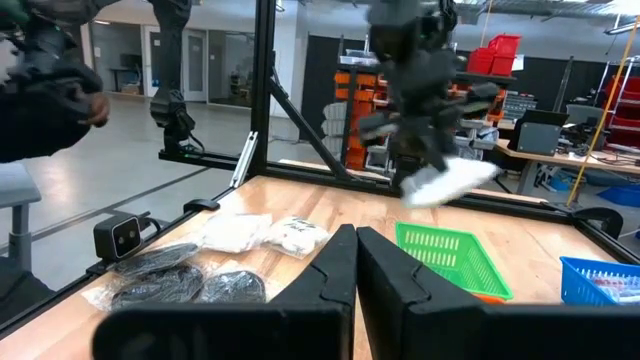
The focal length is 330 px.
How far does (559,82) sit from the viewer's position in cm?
357.8

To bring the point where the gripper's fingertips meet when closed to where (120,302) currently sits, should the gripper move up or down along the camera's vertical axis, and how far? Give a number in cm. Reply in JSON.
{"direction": "down", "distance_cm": 10.5}

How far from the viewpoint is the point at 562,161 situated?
2.026 meters

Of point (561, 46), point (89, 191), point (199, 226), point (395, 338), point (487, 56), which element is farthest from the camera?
point (561, 46)

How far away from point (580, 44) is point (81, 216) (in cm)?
522.2

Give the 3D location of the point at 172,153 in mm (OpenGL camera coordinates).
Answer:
(-415, 80, -902)

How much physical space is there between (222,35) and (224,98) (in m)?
0.857

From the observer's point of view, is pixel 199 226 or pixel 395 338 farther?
pixel 199 226

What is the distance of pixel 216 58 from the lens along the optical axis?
15.006 ft

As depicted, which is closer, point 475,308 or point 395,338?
point 475,308

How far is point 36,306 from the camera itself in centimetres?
31.6

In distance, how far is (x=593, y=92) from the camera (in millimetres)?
3543

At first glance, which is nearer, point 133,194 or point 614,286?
point 614,286

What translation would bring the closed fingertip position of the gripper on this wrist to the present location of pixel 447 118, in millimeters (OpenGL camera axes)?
(146, 98, -293)

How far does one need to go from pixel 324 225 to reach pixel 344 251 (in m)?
0.505

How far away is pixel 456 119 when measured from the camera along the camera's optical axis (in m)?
0.402

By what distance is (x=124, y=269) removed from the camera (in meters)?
0.380

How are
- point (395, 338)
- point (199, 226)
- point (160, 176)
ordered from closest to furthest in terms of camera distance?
1. point (395, 338)
2. point (199, 226)
3. point (160, 176)

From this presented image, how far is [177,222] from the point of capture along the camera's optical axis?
1.776ft

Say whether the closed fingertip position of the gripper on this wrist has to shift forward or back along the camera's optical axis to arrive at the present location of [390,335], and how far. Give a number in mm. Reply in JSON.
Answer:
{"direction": "back", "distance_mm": 42}

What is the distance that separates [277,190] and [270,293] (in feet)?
1.238

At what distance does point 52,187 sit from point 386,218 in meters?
3.223

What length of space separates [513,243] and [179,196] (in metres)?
2.771

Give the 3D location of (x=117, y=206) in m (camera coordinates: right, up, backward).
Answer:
(-1.604, -0.191, -2.536)

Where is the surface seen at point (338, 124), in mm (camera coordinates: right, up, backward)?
(159, 536, -3021)

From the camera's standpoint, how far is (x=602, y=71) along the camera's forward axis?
3.510 m

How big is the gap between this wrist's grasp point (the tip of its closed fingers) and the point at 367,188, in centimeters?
69.1
